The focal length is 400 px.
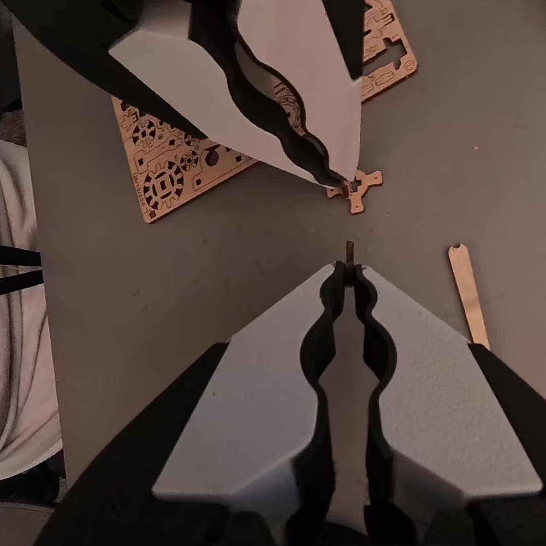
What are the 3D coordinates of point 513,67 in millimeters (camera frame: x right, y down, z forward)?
(111, -93, 171)

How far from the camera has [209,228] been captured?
0.817 ft

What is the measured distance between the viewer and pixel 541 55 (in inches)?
6.53

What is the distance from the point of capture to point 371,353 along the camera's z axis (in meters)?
0.103

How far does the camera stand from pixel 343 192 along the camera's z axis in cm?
20.3

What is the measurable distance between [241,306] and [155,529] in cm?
17.0

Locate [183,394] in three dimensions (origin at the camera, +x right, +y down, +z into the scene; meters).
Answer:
(-0.017, 0.025, 0.086)

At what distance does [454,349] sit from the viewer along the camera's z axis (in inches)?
3.35

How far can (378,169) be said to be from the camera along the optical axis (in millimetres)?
199

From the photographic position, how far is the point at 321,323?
10.1 cm

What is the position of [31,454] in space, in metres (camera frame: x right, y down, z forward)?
(-0.221, 0.177, 0.431)

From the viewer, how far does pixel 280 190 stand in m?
0.227

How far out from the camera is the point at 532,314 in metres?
0.153
